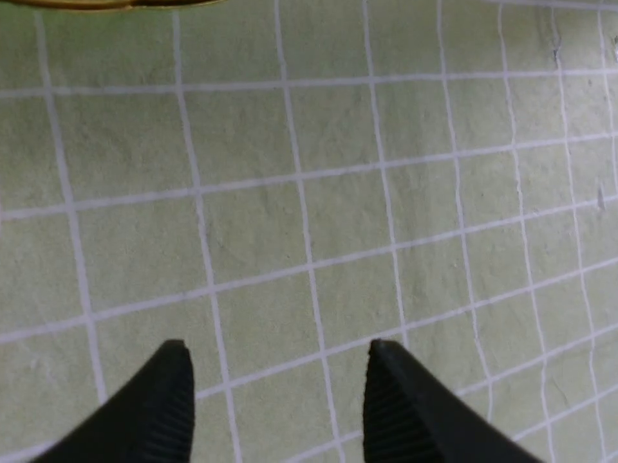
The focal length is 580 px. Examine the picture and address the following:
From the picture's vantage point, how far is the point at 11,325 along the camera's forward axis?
0.613 feet

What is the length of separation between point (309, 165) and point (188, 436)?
16.2cm

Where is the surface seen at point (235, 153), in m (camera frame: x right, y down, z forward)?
(-0.030, -0.032, 0.234)

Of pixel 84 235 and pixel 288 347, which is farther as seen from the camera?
pixel 288 347

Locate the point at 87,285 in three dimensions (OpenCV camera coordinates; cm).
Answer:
(-7.8, 1.9, 20.0)

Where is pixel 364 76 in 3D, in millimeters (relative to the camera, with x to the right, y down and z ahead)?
(25, -72, 272)

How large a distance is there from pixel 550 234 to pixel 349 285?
0.481 feet

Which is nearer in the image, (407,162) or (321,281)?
(321,281)

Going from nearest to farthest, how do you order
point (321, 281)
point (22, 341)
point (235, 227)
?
point (22, 341), point (235, 227), point (321, 281)

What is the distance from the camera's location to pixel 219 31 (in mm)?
231

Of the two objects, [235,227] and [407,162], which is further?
[407,162]

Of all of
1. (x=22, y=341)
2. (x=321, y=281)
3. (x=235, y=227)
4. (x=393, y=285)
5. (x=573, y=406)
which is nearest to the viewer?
(x=22, y=341)

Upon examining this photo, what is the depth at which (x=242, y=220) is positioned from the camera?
0.236 metres

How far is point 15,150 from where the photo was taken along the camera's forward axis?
0.189m

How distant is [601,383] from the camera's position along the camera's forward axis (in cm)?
37.1

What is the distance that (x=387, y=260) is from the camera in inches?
10.95

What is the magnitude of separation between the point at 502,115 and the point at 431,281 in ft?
0.338

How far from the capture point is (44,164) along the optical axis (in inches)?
7.62

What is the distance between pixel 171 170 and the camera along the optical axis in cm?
21.9

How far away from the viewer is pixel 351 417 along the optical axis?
0.867 feet

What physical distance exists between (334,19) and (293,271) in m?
0.114

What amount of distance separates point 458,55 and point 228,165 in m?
0.147

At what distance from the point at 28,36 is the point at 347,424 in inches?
7.95
